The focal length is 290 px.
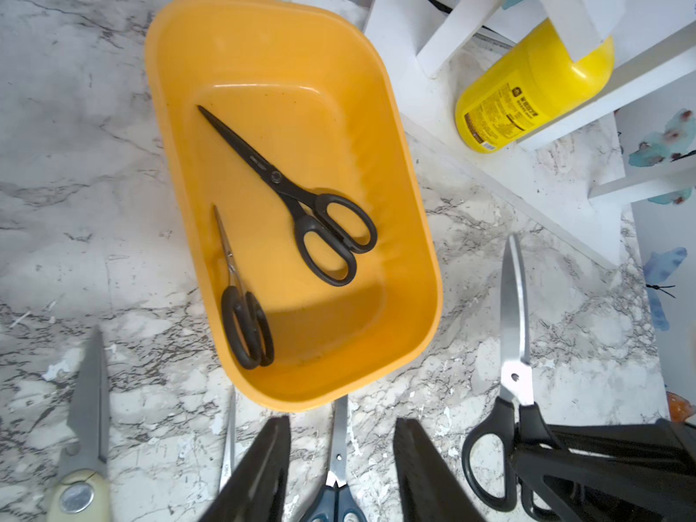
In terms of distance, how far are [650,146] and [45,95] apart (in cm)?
80.2

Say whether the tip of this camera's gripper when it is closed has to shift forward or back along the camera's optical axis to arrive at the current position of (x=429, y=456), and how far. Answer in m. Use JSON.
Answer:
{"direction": "back", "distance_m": 0.022}

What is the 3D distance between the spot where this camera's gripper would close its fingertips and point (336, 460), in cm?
17.9

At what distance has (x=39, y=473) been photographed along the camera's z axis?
0.165m

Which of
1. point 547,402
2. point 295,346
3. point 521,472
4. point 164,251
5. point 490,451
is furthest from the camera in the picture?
point 547,402

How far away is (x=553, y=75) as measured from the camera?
24.3 cm

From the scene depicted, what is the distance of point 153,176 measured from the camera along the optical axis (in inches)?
8.30

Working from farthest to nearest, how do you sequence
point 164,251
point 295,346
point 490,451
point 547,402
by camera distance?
point 547,402 → point 490,451 → point 295,346 → point 164,251

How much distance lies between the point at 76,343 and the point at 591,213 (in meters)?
0.608

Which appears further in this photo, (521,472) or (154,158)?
(154,158)

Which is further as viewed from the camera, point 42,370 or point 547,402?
point 547,402

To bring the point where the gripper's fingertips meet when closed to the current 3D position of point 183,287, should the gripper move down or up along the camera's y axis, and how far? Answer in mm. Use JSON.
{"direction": "up", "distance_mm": 33}

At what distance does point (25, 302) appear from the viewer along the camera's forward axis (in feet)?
0.565

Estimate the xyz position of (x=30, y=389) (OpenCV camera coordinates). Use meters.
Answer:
(-0.190, 0.072, 0.168)

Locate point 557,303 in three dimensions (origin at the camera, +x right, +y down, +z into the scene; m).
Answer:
(0.285, 0.055, 0.407)

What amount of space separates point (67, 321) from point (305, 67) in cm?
25.0

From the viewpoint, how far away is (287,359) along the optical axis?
0.231 m

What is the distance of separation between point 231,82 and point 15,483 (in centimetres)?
28.6

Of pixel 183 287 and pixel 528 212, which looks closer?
pixel 183 287

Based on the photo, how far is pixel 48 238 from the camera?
7.11 inches

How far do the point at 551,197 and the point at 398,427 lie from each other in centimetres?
43.1

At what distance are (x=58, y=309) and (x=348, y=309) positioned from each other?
0.201 m

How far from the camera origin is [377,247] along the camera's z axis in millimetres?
278

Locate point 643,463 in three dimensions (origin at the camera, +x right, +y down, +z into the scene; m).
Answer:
(0.158, 0.102, 0.160)

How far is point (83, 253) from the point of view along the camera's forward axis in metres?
0.187

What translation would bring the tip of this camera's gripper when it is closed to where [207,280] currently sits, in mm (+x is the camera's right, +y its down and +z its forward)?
(-74, -41, 63)

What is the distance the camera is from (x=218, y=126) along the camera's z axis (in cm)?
22.6
